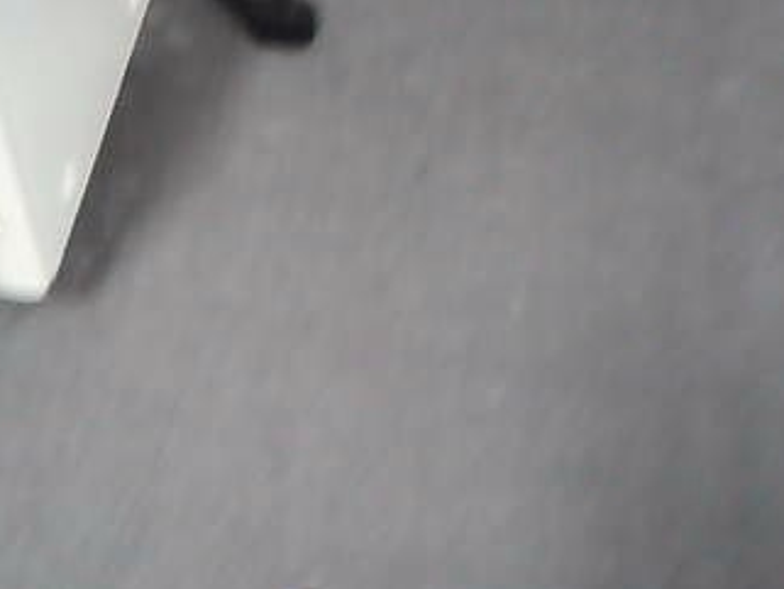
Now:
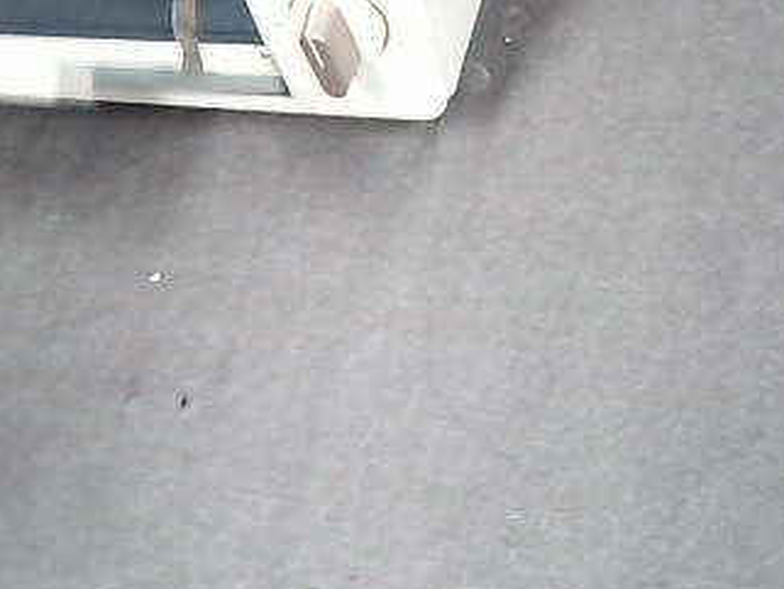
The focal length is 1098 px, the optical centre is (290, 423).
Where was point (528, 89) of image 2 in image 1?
[125, 276]
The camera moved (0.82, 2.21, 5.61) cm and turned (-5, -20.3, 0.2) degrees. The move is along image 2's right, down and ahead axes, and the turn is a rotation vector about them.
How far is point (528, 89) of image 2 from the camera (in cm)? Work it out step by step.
In image 1: (125, 276)
Lens distortion: small
Corrected for the turn = (125, 276) rotated by (5, 20.3, -0.2) degrees = (519, 174)
Parallax in y = 174 - 89 = 85 px
Pixels from centre = 174 - 423 = -249 px
Depth = (focal length · move down - pixels from centre · move ahead) / parallax = (1098 · 2.21 - (-249) · 5.61) / 85 = (2426.58 - (-1396.89)) / 85 = 3823.47 / 85 = 45.0 cm
